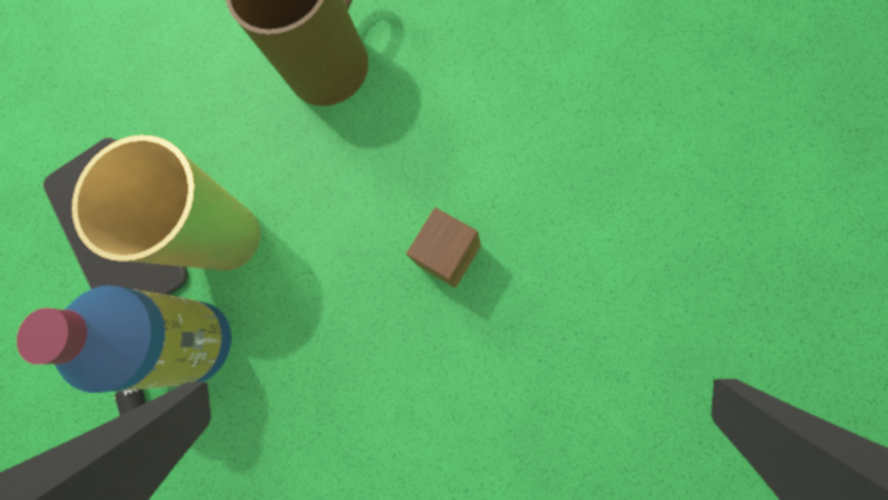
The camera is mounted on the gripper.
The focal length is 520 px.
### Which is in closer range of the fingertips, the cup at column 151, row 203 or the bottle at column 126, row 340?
bottle

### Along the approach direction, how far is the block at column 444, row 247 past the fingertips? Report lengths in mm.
246

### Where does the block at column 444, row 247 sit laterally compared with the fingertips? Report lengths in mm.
left: 7

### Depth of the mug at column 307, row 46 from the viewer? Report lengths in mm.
355

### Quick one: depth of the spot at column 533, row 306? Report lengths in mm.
381

